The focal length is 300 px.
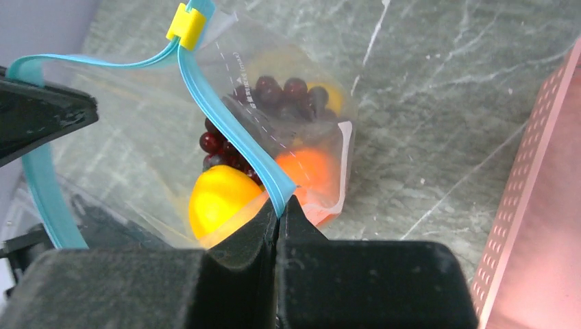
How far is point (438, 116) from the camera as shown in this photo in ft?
1.101

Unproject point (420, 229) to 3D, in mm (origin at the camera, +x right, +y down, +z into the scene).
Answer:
(139, 75, 331)

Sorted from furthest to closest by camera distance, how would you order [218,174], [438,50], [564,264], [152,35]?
[152,35] > [438,50] > [564,264] > [218,174]

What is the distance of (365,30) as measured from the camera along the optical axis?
1.221ft

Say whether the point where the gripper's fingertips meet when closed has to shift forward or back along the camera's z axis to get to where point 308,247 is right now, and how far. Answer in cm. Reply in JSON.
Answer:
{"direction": "back", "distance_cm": 11.4}

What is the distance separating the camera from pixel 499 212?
298mm

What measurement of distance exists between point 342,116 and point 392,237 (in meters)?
0.155

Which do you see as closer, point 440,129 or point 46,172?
point 46,172

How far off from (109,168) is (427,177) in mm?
484

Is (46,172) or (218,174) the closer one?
(46,172)

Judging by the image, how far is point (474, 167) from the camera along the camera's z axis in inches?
12.57

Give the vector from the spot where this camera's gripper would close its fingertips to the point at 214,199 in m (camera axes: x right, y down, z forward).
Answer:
(-0.054, 0.008, 0.070)

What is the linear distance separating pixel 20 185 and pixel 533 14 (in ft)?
2.746

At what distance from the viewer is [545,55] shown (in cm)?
30.7

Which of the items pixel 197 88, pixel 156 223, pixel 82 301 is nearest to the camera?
pixel 82 301

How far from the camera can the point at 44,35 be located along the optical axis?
19.87 inches

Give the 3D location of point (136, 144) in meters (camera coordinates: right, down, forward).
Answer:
(-0.257, -0.029, 0.478)

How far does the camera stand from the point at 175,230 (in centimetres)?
43.9

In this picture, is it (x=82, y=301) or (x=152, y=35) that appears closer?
(x=82, y=301)

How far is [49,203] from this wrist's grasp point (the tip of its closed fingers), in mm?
137

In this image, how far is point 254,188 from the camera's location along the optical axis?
23.7cm

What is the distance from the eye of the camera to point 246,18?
428 mm

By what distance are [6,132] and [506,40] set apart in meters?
0.428

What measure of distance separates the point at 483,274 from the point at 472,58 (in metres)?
0.229

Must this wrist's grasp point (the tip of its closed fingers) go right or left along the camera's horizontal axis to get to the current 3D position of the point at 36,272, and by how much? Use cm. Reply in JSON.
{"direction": "left", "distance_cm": 2.2}

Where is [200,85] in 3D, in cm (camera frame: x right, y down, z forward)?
(-4.3, -3.5, 13.3)
